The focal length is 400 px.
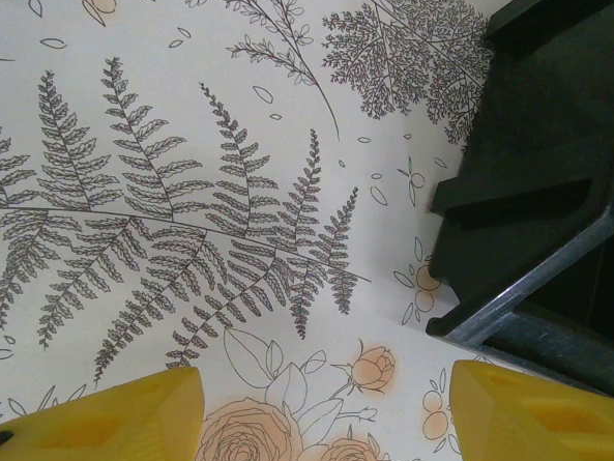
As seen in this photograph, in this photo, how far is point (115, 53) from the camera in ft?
0.440

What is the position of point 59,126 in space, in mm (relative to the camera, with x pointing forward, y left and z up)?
(127, 77, 32)

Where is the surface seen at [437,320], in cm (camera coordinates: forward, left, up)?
(13.7, -4.5, -3.1)

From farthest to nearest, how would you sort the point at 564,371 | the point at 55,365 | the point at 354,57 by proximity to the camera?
the point at 354,57 → the point at 564,371 → the point at 55,365

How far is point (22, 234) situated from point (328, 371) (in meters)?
0.110

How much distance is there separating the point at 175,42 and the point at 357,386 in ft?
0.465

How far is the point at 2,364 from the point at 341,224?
116mm

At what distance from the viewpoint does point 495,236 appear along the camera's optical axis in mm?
138

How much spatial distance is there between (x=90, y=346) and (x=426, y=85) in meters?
0.165

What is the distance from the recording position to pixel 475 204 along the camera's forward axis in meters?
0.148

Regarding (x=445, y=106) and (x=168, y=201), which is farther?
(x=445, y=106)

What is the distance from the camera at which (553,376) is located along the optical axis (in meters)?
0.145

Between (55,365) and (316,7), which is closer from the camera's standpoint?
(55,365)

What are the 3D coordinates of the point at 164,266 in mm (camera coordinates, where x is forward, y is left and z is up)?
(133, 47, -12)

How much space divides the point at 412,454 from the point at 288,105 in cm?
14.7

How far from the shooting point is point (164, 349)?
0.131 meters

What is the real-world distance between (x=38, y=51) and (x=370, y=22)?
0.403 ft

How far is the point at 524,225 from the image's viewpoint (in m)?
0.127

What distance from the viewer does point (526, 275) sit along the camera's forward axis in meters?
0.112

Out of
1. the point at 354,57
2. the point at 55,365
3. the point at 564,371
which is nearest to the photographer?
the point at 55,365

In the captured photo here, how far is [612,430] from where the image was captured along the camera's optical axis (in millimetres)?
60

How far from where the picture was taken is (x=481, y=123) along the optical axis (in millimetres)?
175

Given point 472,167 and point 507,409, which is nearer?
point 507,409
